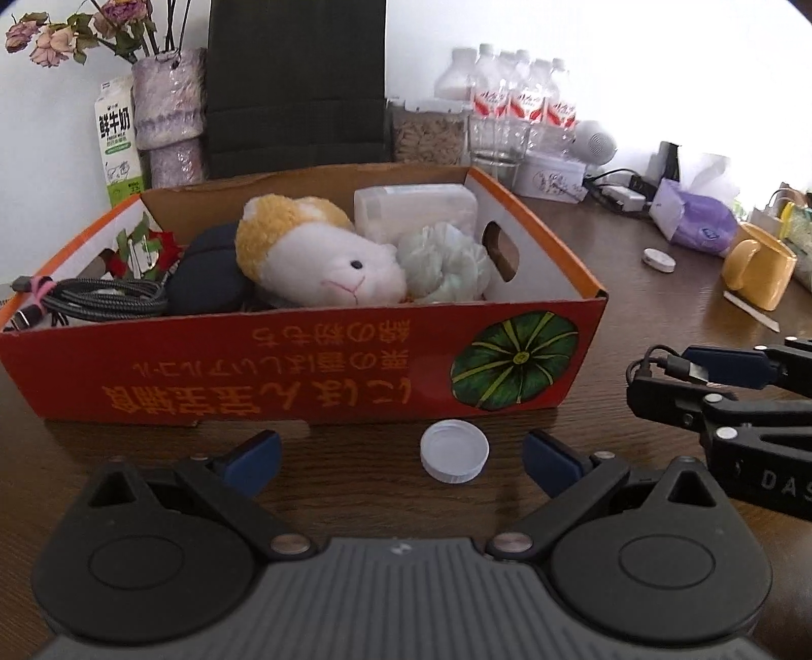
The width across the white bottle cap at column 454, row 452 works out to 3.1 cm.
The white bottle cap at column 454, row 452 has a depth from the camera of 16.0 cm.
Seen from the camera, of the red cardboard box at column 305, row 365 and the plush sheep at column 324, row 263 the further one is the plush sheep.
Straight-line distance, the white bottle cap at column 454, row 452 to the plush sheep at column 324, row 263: 11.8 cm.
